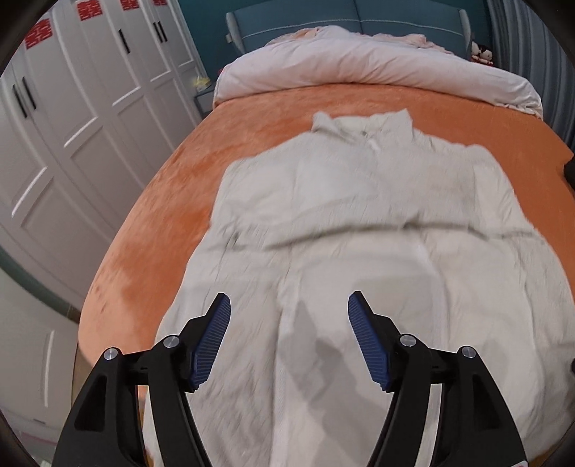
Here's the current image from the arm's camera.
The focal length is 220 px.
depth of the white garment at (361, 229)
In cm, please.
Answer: 24.2 cm.
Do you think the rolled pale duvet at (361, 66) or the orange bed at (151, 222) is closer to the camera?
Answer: The orange bed.
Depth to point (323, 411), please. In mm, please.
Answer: 144 mm.
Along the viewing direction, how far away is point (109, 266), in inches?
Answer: 14.3 in.
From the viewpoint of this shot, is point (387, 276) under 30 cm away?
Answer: Yes.
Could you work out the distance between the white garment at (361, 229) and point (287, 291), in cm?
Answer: 10.6 cm.
